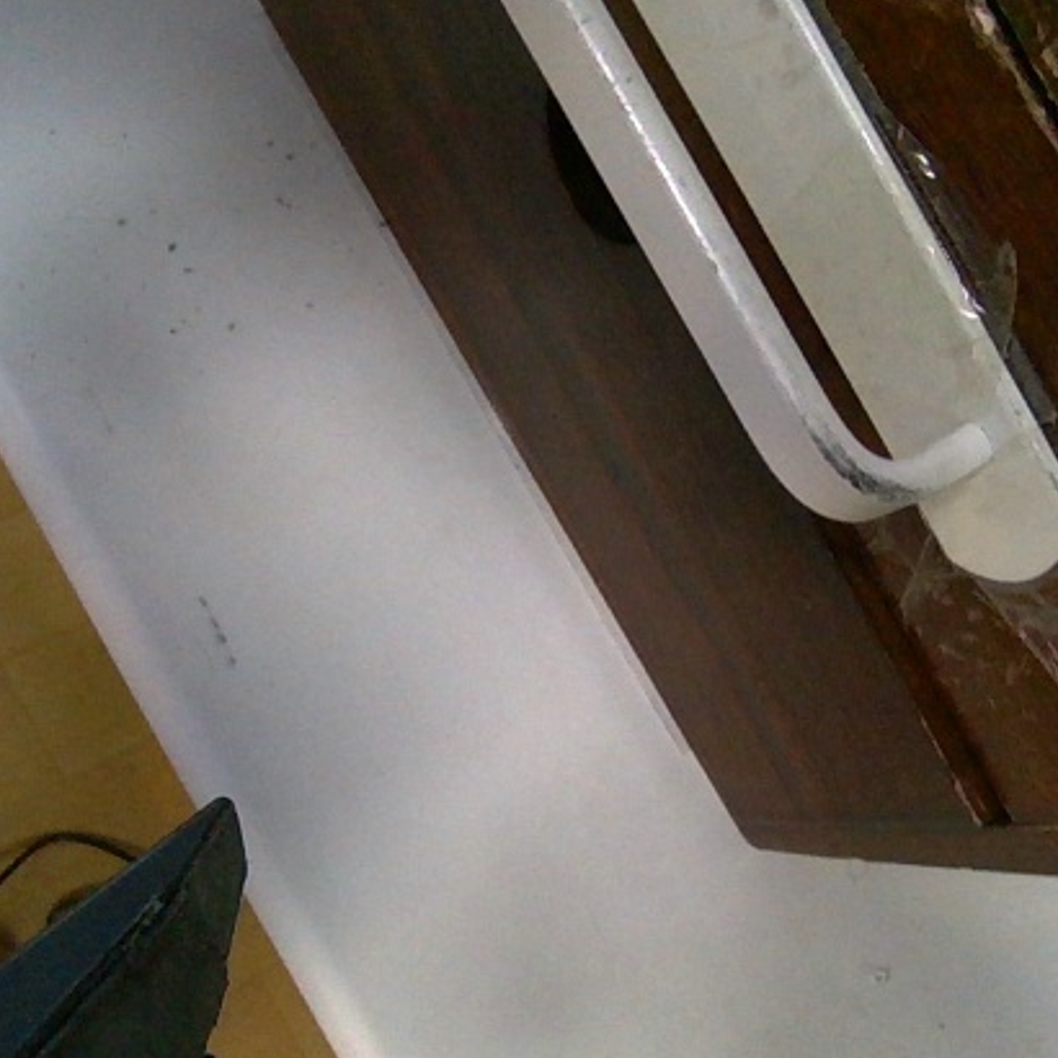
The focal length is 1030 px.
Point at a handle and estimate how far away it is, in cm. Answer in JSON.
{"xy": [881, 287], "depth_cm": 16.5}
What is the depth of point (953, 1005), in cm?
34.5
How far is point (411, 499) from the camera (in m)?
0.308
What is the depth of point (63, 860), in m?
0.934
